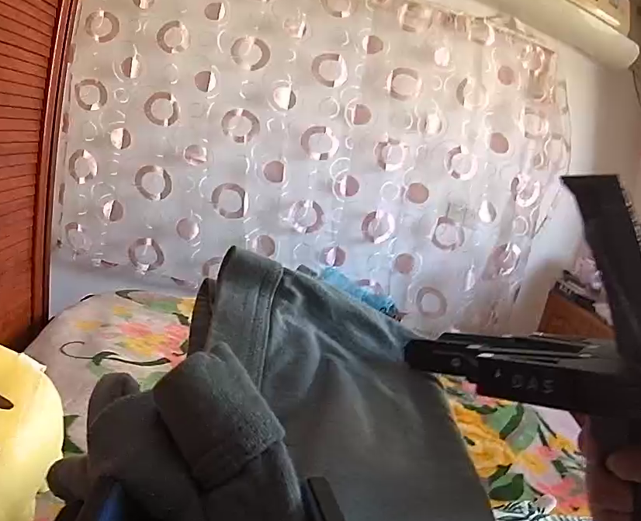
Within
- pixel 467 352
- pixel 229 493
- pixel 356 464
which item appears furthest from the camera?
pixel 467 352

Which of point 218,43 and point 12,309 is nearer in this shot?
point 12,309

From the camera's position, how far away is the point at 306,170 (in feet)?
6.063

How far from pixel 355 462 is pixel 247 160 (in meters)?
1.739

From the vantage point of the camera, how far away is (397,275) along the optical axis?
1.962 metres

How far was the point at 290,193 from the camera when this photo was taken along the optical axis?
185.6 cm

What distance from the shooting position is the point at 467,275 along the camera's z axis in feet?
6.468

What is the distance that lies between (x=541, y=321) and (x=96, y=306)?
1.880 m

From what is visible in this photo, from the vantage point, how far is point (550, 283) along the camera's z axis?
6.722 feet

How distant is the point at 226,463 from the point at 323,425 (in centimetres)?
7.4

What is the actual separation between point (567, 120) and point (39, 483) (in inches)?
87.93

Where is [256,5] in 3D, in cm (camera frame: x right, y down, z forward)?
(-18.5, -101.2, 169.2)

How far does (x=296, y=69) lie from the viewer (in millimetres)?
1763

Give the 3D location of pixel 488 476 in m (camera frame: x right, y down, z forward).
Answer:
(0.347, 0.391, 0.832)

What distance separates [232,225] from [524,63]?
4.731 feet

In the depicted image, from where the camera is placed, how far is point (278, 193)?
184.8cm

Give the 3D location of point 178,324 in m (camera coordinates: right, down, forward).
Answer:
(-0.315, 0.138, 1.026)

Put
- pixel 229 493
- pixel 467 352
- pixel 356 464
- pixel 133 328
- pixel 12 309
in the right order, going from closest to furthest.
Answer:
1. pixel 229 493
2. pixel 356 464
3. pixel 467 352
4. pixel 12 309
5. pixel 133 328

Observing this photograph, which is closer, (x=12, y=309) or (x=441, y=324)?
(x=12, y=309)

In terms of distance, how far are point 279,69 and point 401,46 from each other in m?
0.494

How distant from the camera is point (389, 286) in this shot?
1965mm

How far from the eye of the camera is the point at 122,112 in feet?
5.626

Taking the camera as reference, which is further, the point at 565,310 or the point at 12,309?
the point at 565,310
